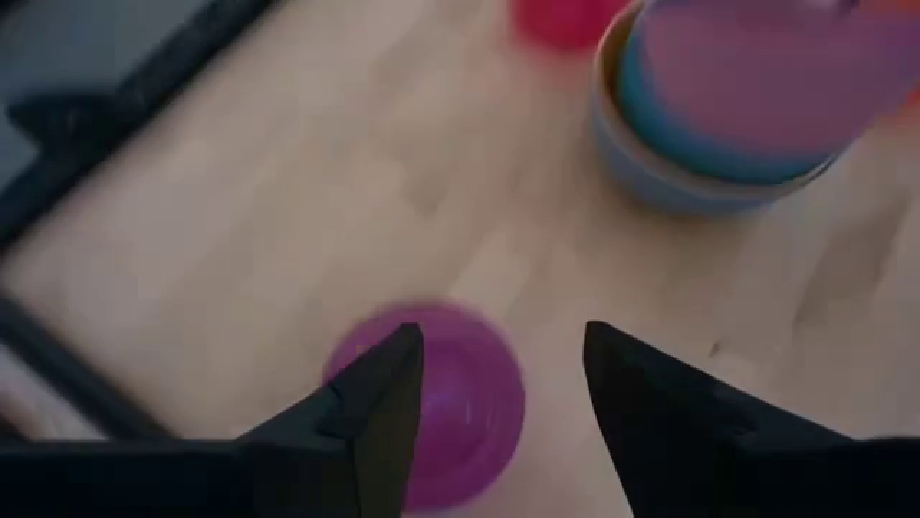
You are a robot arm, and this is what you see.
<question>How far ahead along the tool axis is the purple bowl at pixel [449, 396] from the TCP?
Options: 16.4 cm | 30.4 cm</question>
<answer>16.4 cm</answer>
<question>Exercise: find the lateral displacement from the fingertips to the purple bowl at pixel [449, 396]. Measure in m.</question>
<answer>Left: 0.020 m.</answer>
